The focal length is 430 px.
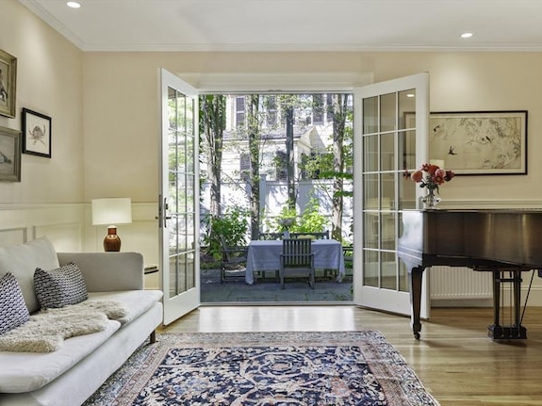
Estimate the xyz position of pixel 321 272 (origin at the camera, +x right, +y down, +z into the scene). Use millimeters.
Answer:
(833, 1143, 7132)

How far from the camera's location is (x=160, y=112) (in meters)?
3.90

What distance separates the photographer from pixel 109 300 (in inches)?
116

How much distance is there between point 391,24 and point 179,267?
3.07m

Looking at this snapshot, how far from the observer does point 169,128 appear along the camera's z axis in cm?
409

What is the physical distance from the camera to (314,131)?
27.6 feet

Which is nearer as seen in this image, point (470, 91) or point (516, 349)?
point (516, 349)

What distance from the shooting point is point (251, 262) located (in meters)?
6.24

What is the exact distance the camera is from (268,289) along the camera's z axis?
6.25 metres

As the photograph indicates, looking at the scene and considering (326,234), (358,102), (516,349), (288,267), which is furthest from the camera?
(326,234)

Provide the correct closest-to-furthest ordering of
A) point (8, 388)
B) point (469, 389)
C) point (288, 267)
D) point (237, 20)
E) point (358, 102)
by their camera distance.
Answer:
point (8, 388) < point (469, 389) < point (237, 20) < point (358, 102) < point (288, 267)

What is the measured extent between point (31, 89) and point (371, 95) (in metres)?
3.20

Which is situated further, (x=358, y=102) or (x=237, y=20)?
(x=358, y=102)

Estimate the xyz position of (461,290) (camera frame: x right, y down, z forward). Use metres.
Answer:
(1.99, 0.92, 4.57)

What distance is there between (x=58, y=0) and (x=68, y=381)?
3020 millimetres

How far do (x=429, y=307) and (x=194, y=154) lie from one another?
2830mm

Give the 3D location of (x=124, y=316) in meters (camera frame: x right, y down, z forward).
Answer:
(-0.91, 0.71, 2.69)

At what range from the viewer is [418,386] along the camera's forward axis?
2634 mm

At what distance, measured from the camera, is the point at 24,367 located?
183 centimetres

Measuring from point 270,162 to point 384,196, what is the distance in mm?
4183

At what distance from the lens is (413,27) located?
4.14m

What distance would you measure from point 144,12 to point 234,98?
463 cm

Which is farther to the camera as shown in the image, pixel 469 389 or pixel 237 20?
pixel 237 20
